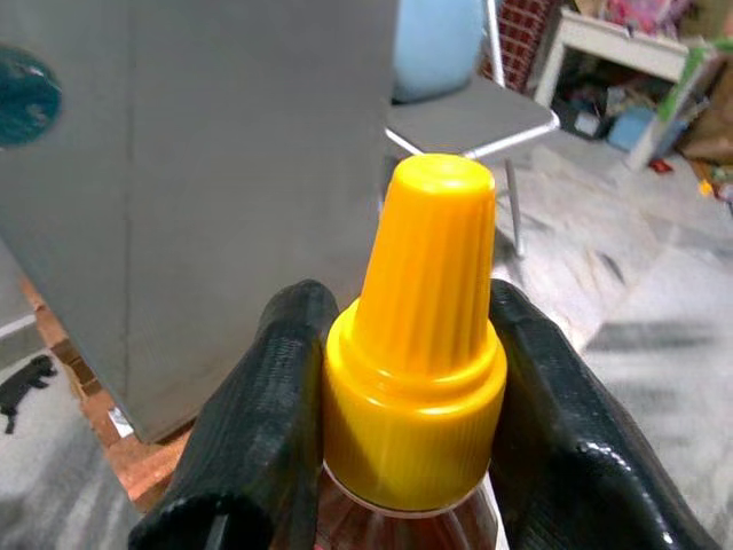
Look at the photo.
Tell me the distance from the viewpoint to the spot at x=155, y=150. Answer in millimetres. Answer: 418 millimetres
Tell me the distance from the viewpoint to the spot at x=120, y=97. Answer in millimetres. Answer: 373 millimetres
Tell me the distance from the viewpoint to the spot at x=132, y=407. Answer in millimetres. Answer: 583 millimetres
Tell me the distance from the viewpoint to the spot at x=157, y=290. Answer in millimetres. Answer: 507 millimetres
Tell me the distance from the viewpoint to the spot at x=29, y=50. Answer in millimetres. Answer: 316 millimetres
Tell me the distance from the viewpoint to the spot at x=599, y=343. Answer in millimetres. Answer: 1087 millimetres
